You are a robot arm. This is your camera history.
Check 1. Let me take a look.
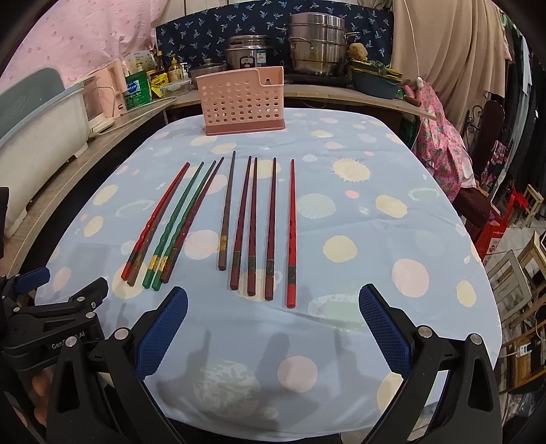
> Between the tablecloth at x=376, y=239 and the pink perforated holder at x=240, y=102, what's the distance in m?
About 0.376m
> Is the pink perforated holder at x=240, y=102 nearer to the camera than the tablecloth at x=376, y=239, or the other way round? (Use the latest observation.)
The tablecloth
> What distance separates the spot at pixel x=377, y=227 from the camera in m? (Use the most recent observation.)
About 0.226m
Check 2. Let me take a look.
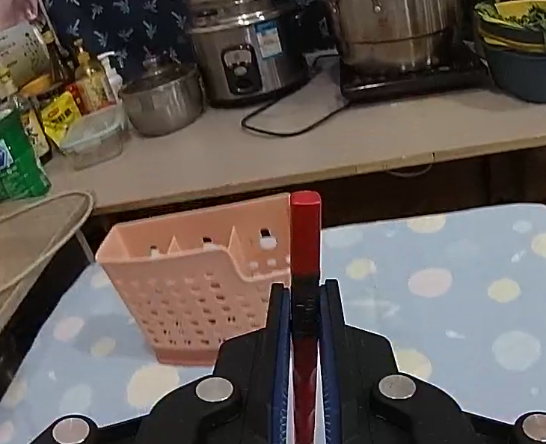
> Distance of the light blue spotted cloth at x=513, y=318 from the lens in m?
About 0.395m
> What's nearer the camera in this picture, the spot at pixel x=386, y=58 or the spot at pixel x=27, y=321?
The spot at pixel x=27, y=321
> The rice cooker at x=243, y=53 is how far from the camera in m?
About 0.893m
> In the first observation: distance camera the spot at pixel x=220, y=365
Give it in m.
About 0.138m
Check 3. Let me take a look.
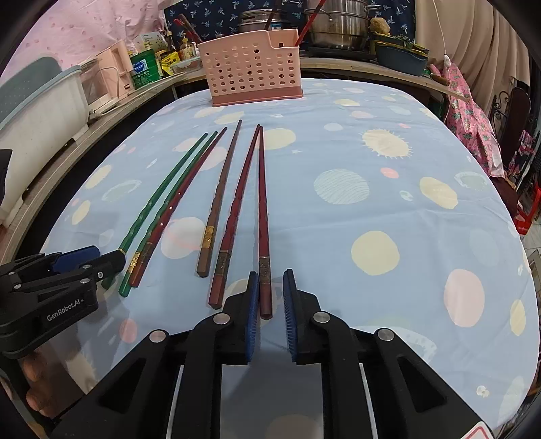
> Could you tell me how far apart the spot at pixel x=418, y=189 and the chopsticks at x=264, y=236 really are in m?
About 0.151m
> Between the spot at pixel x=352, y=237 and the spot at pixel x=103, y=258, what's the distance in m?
About 0.190m
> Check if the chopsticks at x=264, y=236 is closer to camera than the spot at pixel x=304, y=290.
No
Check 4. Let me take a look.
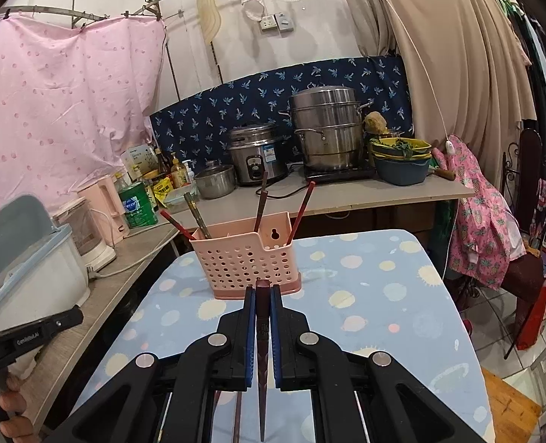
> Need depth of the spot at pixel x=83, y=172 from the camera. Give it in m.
About 0.714m
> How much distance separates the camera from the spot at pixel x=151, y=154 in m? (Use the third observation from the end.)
About 0.892m
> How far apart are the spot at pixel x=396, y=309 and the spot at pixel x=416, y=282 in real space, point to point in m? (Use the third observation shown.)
About 0.025m
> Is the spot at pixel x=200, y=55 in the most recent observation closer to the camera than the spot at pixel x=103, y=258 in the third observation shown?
No
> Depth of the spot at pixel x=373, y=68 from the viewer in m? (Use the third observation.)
About 0.477m
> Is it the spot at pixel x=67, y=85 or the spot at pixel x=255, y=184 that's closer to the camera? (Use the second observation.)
The spot at pixel x=255, y=184
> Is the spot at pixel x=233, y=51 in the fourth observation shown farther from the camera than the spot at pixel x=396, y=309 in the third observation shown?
Yes
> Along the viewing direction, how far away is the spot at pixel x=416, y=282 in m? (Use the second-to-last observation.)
About 0.112m
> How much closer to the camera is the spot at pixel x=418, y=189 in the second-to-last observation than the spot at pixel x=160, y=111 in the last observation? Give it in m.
0.982m
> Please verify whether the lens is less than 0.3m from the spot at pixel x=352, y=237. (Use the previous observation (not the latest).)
Yes
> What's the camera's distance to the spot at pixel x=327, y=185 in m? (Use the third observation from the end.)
About 0.744m
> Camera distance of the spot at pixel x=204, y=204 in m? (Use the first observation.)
About 0.270m
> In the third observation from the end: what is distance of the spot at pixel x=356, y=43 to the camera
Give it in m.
About 0.800m
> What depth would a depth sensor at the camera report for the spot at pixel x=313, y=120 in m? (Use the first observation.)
About 0.479m
